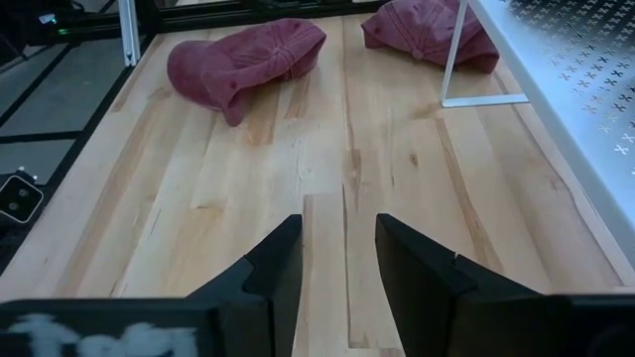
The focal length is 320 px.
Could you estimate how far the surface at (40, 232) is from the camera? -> Approximately 36.7cm
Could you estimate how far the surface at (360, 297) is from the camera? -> Approximately 28.4cm
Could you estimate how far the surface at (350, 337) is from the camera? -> Approximately 26.5cm
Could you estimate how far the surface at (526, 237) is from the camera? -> Approximately 30.1cm
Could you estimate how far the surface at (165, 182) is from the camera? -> Approximately 39.3cm
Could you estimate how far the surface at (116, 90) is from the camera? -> Approximately 53.4cm
